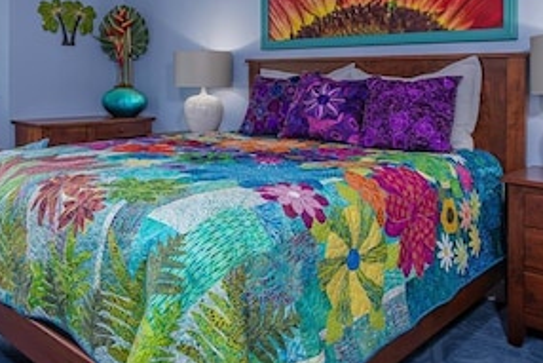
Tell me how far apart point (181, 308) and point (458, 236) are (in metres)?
1.49

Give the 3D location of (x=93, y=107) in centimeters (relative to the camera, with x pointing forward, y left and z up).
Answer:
(495, 160, 66)

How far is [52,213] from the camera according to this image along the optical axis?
5.77 ft

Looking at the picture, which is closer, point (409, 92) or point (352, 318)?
point (352, 318)

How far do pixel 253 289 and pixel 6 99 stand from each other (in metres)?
3.60

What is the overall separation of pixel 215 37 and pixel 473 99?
2.04 m

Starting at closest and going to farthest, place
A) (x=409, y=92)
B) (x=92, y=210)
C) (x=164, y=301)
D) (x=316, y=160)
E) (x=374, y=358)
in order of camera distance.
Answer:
1. (x=164, y=301)
2. (x=92, y=210)
3. (x=374, y=358)
4. (x=316, y=160)
5. (x=409, y=92)

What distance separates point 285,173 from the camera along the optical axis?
6.79 feet

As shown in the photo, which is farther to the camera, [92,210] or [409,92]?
[409,92]

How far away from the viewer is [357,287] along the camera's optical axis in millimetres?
1899

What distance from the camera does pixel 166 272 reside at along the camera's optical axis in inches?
55.3

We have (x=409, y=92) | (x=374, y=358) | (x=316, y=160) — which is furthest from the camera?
(x=409, y=92)

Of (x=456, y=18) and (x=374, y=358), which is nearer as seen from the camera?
(x=374, y=358)

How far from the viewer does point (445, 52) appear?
3.32m

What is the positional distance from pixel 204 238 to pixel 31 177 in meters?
0.85

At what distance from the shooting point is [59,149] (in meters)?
2.50

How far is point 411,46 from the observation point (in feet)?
11.3

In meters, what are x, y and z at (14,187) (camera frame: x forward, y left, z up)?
(1.95, 0.92, -0.02)

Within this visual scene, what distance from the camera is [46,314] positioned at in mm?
1775

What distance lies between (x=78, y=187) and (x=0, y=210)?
414 mm

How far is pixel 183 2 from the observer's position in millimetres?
4505

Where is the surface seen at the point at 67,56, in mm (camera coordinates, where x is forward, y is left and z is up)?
(4653, 1758, 1072)

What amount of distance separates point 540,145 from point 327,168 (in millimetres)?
1371
